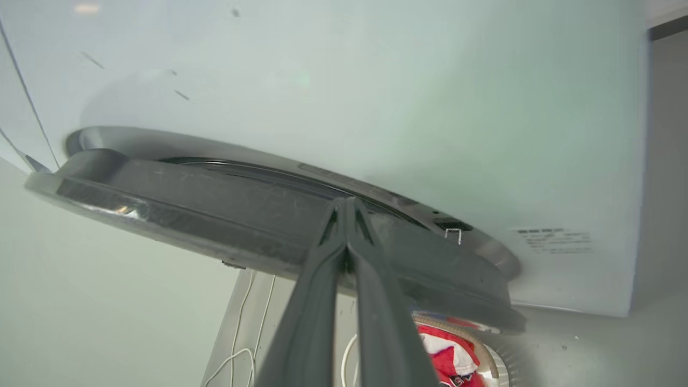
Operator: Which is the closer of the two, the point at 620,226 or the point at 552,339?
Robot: the point at 620,226
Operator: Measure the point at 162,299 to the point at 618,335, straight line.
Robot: ~127.5 cm
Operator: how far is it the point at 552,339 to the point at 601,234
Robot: ~51.3 cm
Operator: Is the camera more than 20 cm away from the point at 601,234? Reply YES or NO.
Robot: NO
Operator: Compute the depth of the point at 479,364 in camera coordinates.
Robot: ~50.4 cm
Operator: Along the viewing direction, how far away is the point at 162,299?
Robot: ~96.5 cm
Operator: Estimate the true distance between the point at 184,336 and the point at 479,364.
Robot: ~104.1 cm
